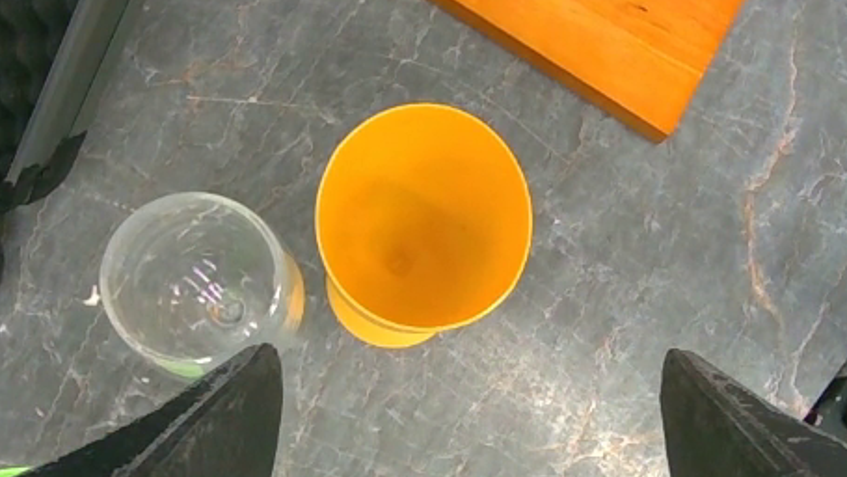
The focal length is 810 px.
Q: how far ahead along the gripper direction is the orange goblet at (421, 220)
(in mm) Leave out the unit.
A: 144
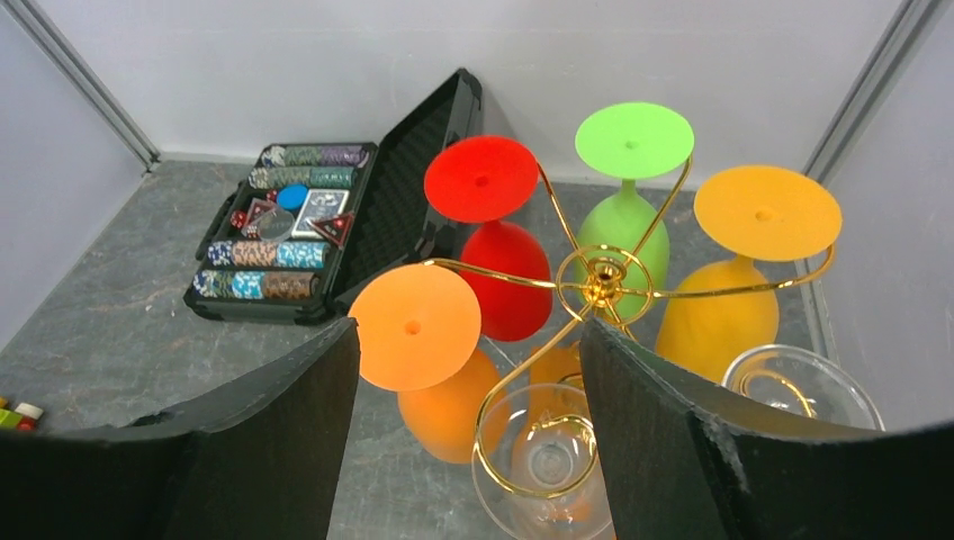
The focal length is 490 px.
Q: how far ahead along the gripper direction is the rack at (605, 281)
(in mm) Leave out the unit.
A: 91
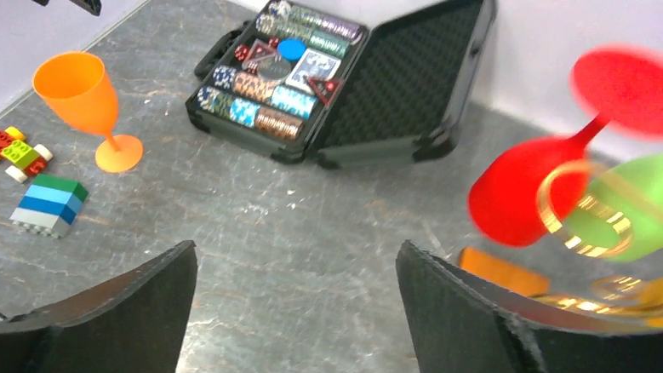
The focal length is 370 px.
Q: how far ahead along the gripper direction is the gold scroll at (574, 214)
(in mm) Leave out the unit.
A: 117
